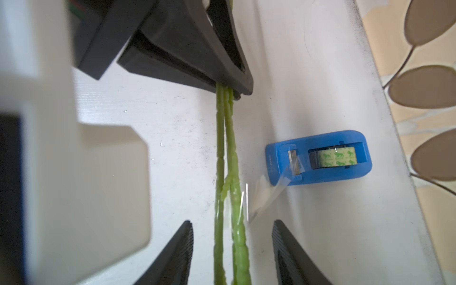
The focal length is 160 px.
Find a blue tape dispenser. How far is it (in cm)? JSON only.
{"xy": [331, 156], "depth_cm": 17.9}
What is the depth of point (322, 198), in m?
0.224
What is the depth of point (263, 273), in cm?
18.7
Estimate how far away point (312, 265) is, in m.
0.064
